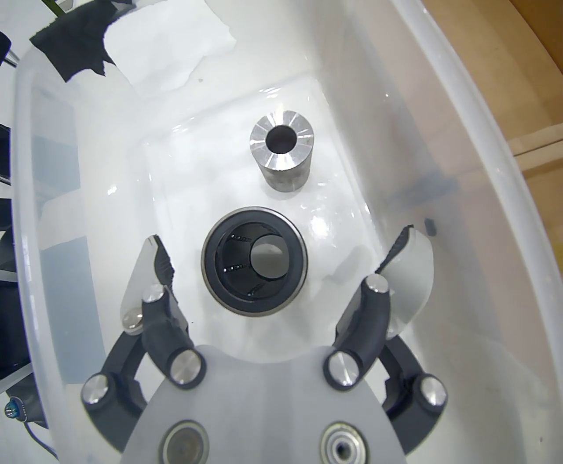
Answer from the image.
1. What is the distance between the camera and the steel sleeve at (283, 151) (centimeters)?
That's 13.1 cm.
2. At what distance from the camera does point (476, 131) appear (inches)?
It's roughly 2.6 in from the lens.
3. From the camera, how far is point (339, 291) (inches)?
Point (339, 291) sits about 6.2 in away.
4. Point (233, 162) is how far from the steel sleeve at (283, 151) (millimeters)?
I get 64 mm.
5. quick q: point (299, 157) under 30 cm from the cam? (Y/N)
Y
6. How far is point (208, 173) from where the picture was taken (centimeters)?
That's 18.2 cm.
